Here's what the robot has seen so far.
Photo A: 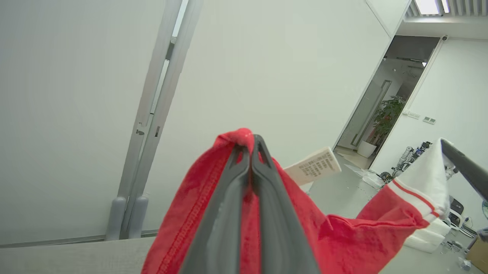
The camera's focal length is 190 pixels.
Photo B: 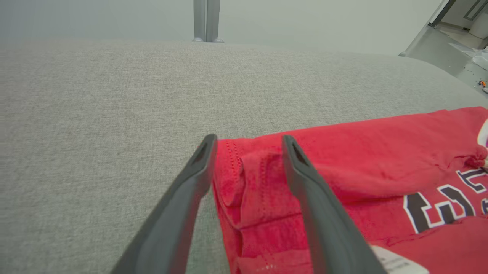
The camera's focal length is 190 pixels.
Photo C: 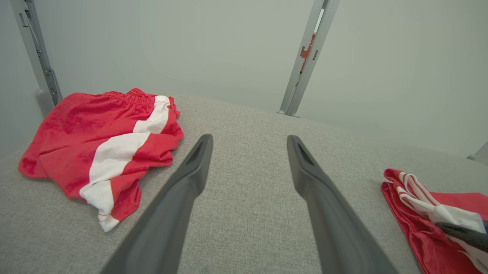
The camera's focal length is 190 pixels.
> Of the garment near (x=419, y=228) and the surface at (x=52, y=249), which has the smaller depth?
the surface at (x=52, y=249)
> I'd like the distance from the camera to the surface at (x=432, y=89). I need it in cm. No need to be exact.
70cm
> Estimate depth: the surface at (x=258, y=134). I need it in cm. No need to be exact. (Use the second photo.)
17cm
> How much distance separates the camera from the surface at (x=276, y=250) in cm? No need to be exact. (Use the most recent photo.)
18cm
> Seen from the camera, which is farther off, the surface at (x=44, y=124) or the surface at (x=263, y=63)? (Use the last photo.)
the surface at (x=263, y=63)
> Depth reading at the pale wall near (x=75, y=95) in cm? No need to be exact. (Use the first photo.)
43cm
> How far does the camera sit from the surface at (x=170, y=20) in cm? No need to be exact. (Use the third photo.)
64cm
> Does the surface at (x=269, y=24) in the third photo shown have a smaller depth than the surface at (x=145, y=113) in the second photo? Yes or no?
no
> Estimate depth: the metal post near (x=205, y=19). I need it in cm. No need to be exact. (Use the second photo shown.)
55cm
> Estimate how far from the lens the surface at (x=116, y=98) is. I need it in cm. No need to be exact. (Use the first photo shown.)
47cm
